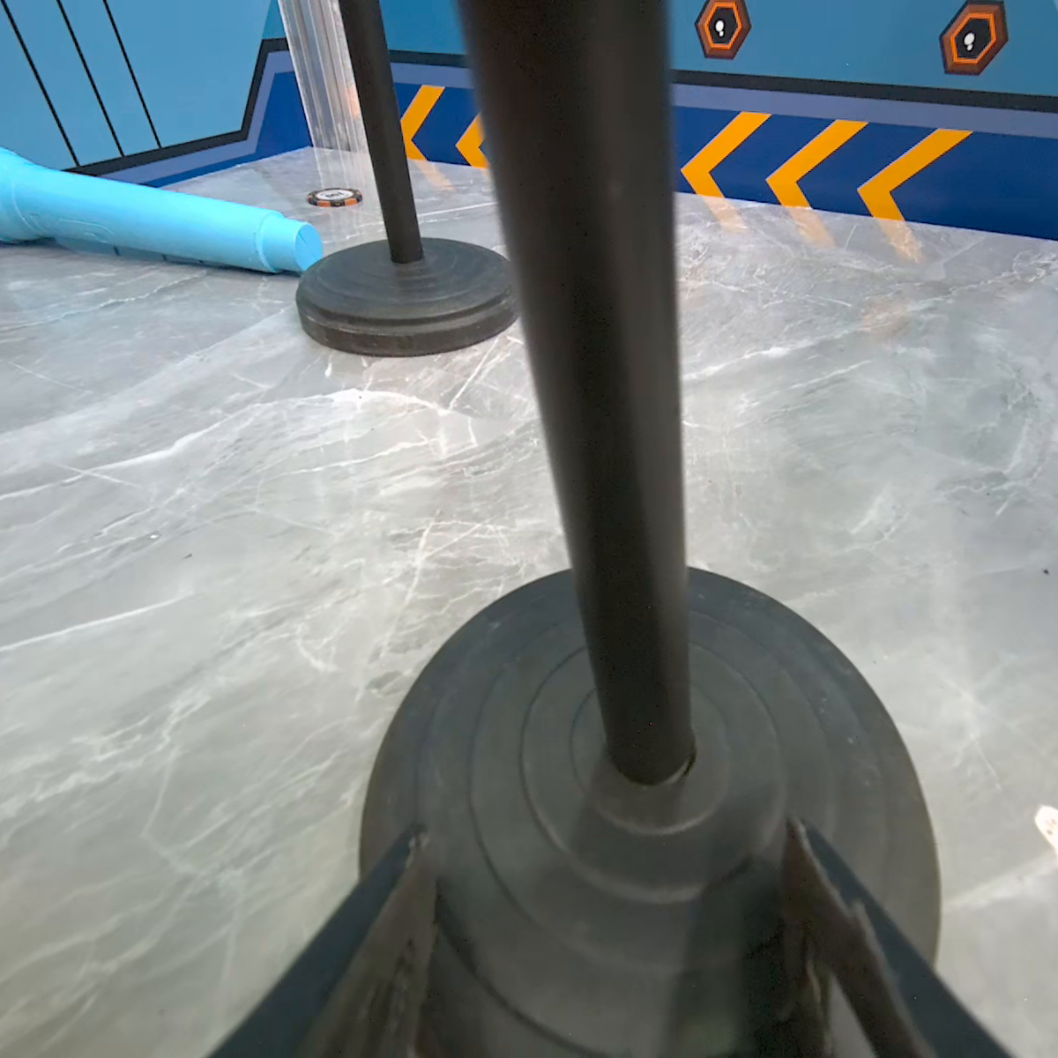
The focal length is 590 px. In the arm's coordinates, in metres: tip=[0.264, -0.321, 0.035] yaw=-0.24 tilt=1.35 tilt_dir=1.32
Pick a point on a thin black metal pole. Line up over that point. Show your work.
Thin black metal pole: pixel (385, 160)
Where the gripper would land: (612, 855)
Offset right in the image ≈ -0.105 m
Offset up in the image ≈ 0.269 m
Image right, in the arm's axes = (cos(yaw), sin(yaw)) = (cos(-0.24), sin(-0.24)) = (0.971, -0.238)
Image up, in the arm's axes = (-sin(yaw), cos(yaw)) = (0.238, 0.971)
Move = offset right × image right + offset up × image up = -0.105 × (0.971, -0.238) + 0.269 × (0.238, 0.971) = (-0.038, 0.286) m
Goal = tip + move = (0.264, -0.321) + (-0.038, 0.286) = (0.226, -0.035) m
Length of the move = √((-0.038)² + 0.286²) = 0.289 m
Already lined up (within 0.02 m)? 0.289 ≥ 0.02, so no
